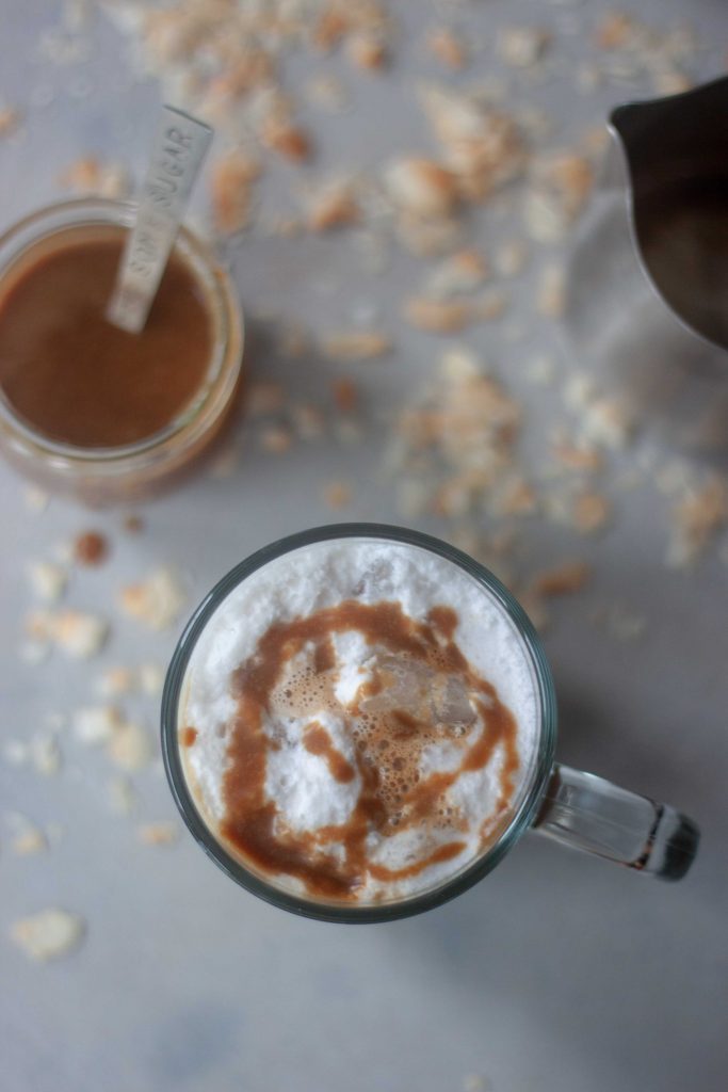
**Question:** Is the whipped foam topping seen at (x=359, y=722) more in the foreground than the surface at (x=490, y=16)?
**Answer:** yes

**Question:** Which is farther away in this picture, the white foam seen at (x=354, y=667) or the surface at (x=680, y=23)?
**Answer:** the surface at (x=680, y=23)

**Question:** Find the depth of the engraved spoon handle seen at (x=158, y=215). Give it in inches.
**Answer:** 14 inches

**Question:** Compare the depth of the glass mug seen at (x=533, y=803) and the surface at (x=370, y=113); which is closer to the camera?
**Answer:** the glass mug seen at (x=533, y=803)

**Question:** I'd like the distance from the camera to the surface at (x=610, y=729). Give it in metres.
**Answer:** 0.39 metres

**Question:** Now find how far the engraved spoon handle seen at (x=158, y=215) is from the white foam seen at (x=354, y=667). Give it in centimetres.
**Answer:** 11 centimetres

